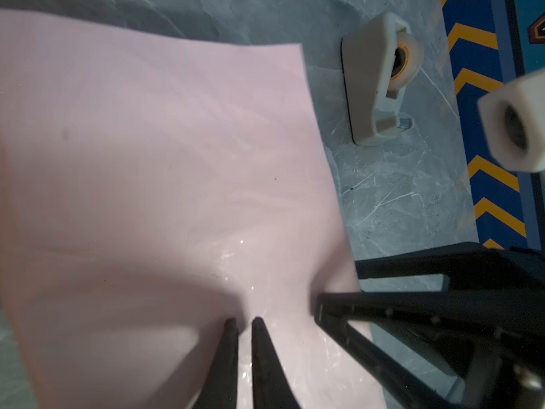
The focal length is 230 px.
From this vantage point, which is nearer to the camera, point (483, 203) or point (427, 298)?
point (427, 298)

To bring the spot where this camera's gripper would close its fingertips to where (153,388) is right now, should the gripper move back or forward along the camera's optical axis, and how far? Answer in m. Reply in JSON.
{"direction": "back", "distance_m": 0.020}

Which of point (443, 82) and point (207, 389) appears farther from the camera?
point (443, 82)

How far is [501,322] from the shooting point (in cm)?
8.4

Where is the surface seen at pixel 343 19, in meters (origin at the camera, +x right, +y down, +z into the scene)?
(0.082, -0.204, 0.279)

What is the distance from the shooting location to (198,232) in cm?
8.3

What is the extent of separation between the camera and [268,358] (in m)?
0.07

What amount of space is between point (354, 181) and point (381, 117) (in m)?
0.07

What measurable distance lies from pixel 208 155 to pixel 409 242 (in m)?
0.34

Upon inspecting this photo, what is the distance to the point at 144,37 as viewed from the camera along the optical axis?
0.07 meters

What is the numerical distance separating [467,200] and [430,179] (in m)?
0.15

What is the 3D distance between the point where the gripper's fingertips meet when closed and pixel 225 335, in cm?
1.5

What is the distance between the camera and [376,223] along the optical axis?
0.977 ft

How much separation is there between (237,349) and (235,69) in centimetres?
10.3

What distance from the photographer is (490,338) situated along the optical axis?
3.43 inches

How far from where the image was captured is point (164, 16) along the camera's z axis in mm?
154

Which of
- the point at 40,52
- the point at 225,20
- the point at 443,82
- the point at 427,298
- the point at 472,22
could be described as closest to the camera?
the point at 40,52

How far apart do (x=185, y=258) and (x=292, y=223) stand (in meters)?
0.05

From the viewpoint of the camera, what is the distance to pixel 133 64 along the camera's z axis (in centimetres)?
7.0

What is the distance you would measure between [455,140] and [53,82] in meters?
0.56

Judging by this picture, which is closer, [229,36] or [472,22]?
[229,36]

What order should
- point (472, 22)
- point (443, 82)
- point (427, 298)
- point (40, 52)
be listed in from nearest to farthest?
point (40, 52), point (427, 298), point (443, 82), point (472, 22)

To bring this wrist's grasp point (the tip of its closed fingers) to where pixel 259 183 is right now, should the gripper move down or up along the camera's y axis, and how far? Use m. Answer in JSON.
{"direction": "up", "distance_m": 0.058}

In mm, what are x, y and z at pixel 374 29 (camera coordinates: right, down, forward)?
(101, -167, 245)

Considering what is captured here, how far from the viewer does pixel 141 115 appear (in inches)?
2.82

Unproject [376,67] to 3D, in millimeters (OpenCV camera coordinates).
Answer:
(104, -131, 247)

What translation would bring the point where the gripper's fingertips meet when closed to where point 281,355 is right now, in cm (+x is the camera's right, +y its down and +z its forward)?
(1.6, 1.6, 1.5)
